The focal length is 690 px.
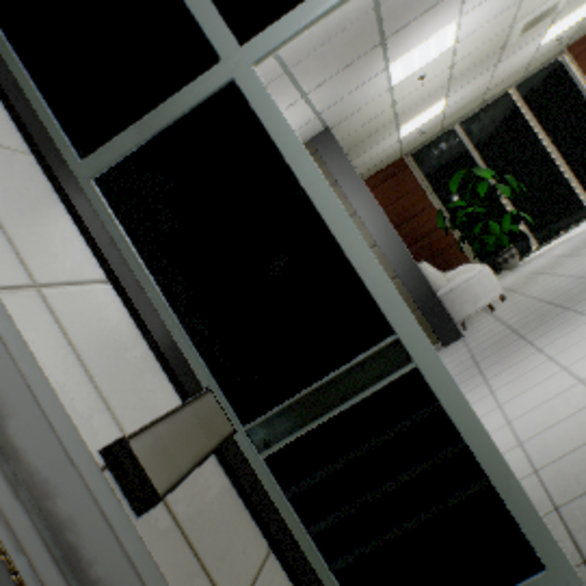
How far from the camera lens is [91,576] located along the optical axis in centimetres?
152

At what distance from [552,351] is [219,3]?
3996mm

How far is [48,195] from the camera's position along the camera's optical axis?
2.23 metres

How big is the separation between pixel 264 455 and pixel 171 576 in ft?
2.50

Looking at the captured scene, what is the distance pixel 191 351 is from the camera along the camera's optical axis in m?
2.39

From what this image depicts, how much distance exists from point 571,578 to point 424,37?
6.97 meters

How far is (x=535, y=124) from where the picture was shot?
48.1 ft

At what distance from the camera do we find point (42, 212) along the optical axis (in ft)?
6.96

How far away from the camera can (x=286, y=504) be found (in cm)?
236

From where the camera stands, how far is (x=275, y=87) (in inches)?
262

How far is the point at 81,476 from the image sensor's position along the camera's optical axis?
1514 millimetres

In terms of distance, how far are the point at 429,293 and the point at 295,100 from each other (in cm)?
316

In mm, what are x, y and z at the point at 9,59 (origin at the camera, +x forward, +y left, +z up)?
(2463, 1013, 839)

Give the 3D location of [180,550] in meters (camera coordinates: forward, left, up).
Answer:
(1.75, 0.28, -0.64)

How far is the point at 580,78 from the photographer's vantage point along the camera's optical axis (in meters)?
14.4

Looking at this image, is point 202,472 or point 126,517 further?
point 202,472

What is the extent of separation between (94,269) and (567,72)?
1468 centimetres

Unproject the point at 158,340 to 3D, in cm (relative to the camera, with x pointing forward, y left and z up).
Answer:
(228, 44, -15)

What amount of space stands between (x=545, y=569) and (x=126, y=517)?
1398mm
